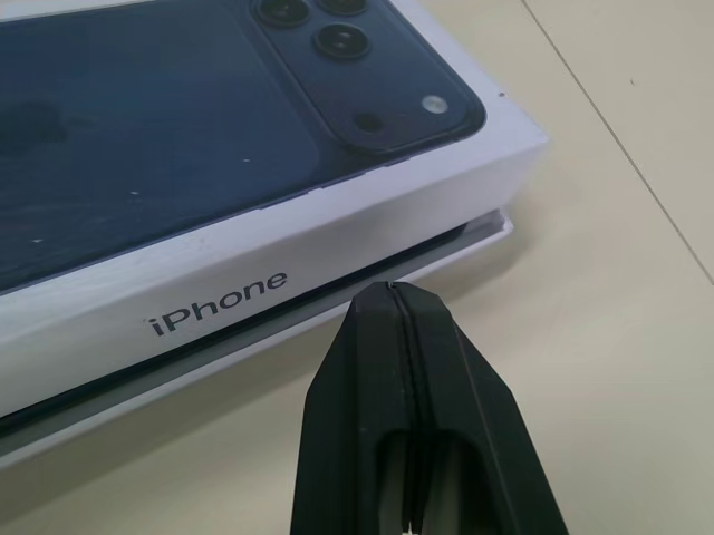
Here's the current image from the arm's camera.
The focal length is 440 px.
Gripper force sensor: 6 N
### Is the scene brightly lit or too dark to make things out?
The scene is brightly lit, and things are easy to make out.

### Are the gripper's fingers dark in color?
Yes, the gripper's fingers are black.

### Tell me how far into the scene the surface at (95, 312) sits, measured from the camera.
8.7 cm

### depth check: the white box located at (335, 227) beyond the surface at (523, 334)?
no

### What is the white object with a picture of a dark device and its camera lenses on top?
An iPhone box

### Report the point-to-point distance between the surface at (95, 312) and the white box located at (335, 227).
5.4 cm

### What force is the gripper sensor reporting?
6 N

